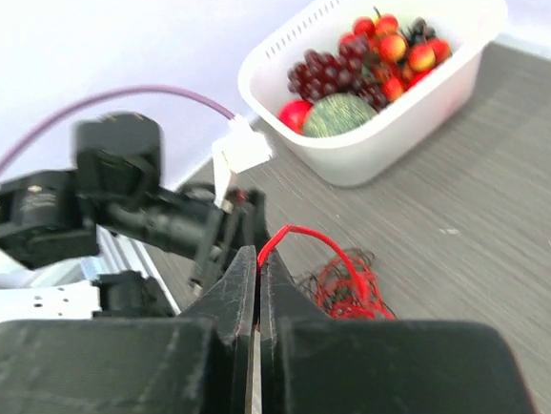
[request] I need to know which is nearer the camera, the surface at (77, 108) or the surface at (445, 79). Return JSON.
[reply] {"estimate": "surface at (445, 79)"}
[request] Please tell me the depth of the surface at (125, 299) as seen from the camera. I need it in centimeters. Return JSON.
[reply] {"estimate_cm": 47}
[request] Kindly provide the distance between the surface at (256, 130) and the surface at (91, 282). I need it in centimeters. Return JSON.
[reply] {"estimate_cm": 43}
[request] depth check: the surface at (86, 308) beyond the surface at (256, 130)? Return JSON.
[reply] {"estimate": false}
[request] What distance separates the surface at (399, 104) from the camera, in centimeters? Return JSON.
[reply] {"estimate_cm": 47}
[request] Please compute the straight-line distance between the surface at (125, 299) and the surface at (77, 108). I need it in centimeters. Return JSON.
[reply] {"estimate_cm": 34}
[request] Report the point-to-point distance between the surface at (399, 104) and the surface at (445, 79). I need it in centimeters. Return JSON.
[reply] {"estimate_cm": 9}
